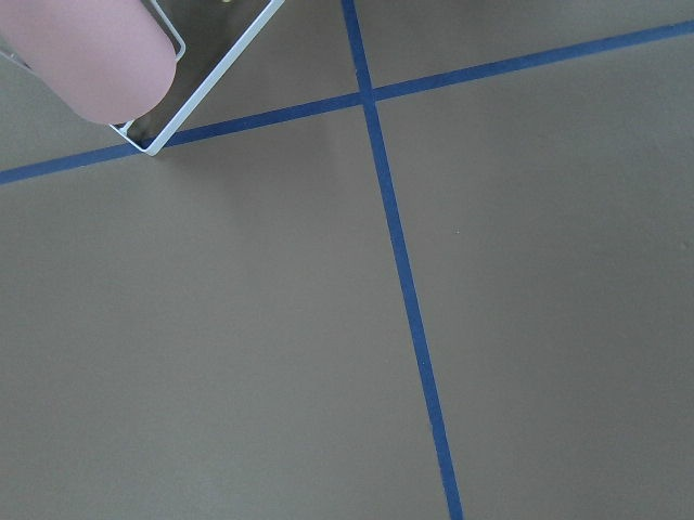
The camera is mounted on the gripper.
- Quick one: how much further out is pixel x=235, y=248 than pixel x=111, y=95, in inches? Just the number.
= 3.3
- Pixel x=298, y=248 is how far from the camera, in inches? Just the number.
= 15.0
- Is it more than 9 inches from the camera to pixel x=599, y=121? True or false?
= true
